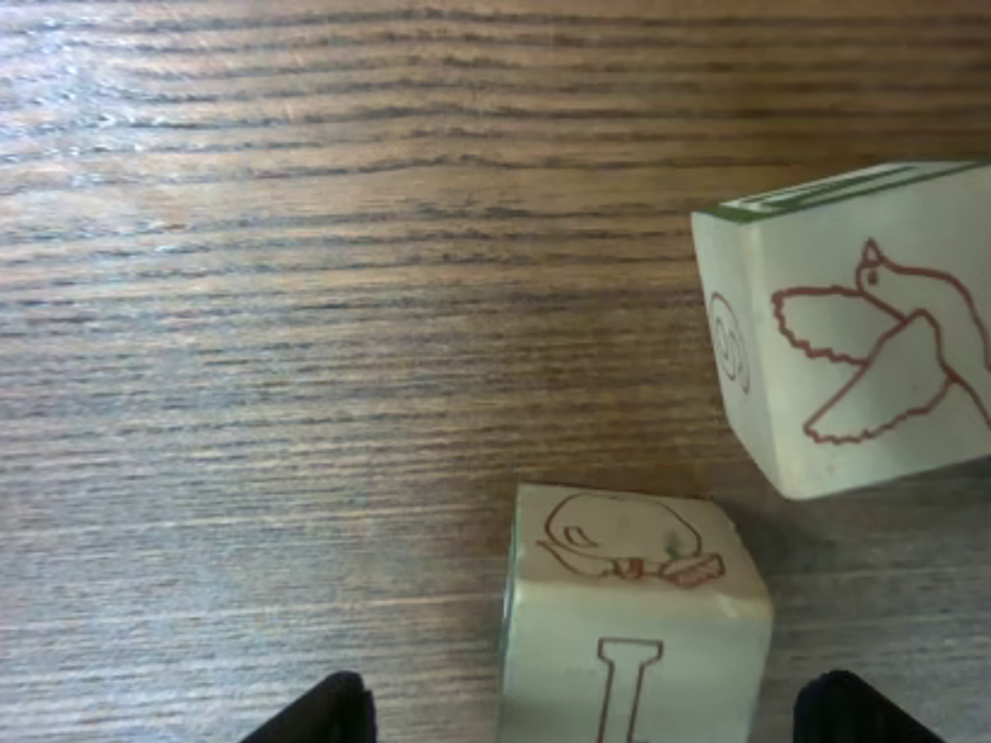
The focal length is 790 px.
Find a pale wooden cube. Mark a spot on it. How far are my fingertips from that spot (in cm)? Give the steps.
Where the fingertips would meet: pixel (593, 713), depth ≈ 9.5 cm
Pale wooden cube: pixel (637, 599), depth ≈ 8.7 cm
Forward = object depth - fingertip depth = 8.7 - 9.5 = -0.8 cm
Right of the fingertips ≈ 0.5 cm
Down from the fingertips ≈ -1.6 cm
Straight-line distance = √(forward² + right² + down²) = √((-0.8)² + 0.5² + (-1.6)²) = 1.9 cm
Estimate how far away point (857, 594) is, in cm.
12.4
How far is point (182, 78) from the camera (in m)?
0.095
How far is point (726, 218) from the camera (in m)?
0.085
